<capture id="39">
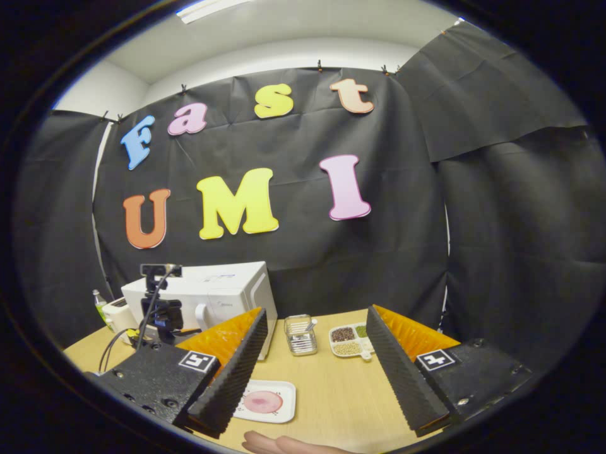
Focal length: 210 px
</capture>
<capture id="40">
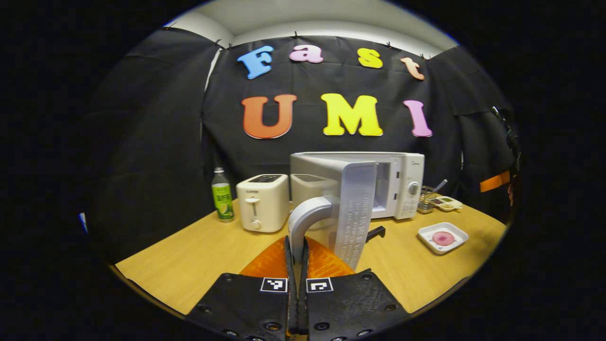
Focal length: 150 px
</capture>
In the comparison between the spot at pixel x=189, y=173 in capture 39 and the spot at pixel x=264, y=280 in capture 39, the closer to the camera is the spot at pixel x=264, y=280 in capture 39.
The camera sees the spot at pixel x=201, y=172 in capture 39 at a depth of 0.820 m.
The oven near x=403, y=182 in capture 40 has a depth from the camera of 0.380 m.
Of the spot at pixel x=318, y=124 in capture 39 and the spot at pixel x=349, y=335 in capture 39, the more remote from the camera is the spot at pixel x=318, y=124 in capture 39.
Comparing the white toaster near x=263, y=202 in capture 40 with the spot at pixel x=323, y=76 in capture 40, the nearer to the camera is the white toaster near x=263, y=202 in capture 40.
